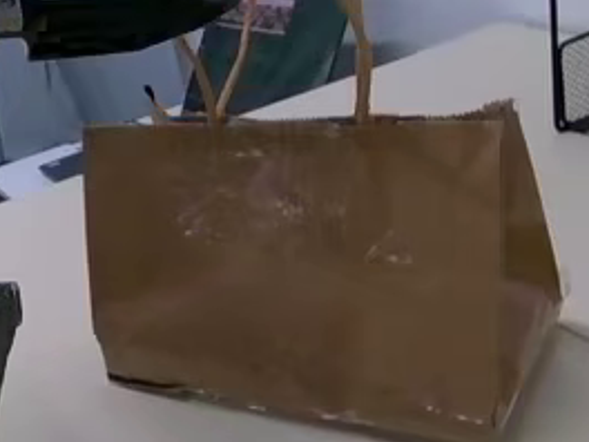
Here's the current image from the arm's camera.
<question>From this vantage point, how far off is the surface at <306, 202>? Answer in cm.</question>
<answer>About 35.7cm from the camera.</answer>
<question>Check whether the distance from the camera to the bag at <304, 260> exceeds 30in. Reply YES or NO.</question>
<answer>NO</answer>
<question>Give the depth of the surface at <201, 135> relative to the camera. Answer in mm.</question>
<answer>I'd estimate 370mm.</answer>
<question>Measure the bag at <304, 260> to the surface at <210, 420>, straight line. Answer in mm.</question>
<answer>Somewhere around 97mm.</answer>
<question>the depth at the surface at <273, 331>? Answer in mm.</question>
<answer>I'd estimate 384mm.</answer>
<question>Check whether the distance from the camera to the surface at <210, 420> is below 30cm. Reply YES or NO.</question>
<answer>NO</answer>
